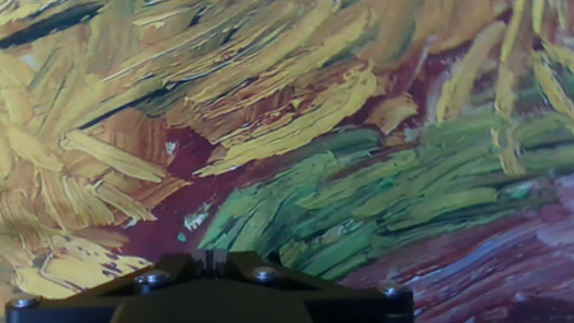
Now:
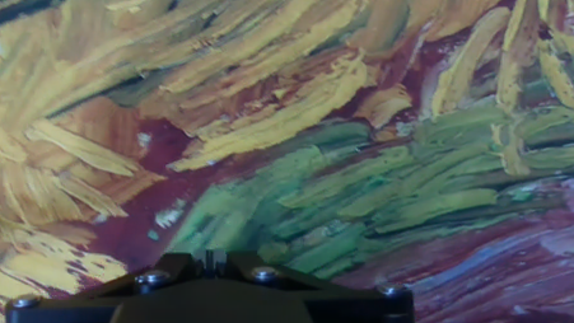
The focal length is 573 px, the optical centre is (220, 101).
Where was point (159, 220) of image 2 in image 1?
[187, 223]
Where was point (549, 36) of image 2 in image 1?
[542, 47]
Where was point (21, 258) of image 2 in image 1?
[58, 262]
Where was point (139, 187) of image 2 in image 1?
[167, 192]
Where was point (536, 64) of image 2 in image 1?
[530, 73]
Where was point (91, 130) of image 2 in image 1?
[121, 139]
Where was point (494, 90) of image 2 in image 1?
[492, 98]
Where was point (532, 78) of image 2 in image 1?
[526, 86]
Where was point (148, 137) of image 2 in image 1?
[174, 146]
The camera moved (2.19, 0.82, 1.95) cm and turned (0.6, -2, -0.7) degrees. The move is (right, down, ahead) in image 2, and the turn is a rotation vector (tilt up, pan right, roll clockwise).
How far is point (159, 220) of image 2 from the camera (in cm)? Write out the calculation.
In image 1: (187, 223)
Lens distortion: small
With the camera's turn undone = (187, 223) rotated by (-0.6, 2, 0.7) degrees = (205, 229)
Disparity in x = 205 − 159 = 46 px
Pixels from centre = 205 − 220 = -15 px
Depth = (focal length × move right − pixels from centre × move ahead) ÷ disparity = (573 × 2.19 − (-15) × 1.95) ÷ 46 = (1254.87 − (-29.25)) ÷ 46 = 1284.12 ÷ 46 = 27.9 cm
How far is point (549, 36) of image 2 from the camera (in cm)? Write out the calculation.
In image 1: (542, 47)
Lens distortion: small
With the camera's turn undone = (542, 47) rotated by (-0.6, 2, 0.7) degrees = (569, 56)
Disparity in x = 569 − 549 = 20 px
Pixels from centre = 569 − 220 = 349 px
Depth = (focal length × move right − pixels from centre × move ahead) ÷ disparity = (573 × 2.19 − 349 × 1.95) ÷ 20 = (1254.87 − 680.55) ÷ 20 = 574.32 ÷ 20 = 28.7 cm
